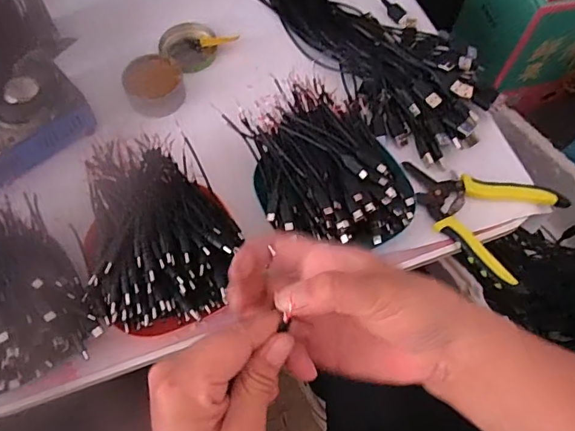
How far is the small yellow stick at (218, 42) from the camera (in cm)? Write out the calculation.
Opposite edges: (198, 39), (238, 38)
Real size: about 4.7 cm
Size in pixels = sqrt((238 - 198)^2 + (39 - 38)^2) = 40 px
Focal length: about 480 px
Depth = focal length * real size / size in pixels = 480 * 4.7 / 40 = 56.4 cm
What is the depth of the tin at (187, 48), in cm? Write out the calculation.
Opposite edges: (158, 48), (217, 48)
Real size: about 7.0 cm
Size in pixels = 217 - 158 = 59 px
Depth = focal length * real size / size in pixels = 480 * 7.0 / 59 = 56.9 cm
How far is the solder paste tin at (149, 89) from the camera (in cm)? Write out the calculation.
Opposite edges: (122, 85), (184, 85)
Real size: about 6.8 cm
Size in pixels = 184 - 122 = 62 px
Depth = focal length * real size / size in pixels = 480 * 6.8 / 62 = 52.6 cm
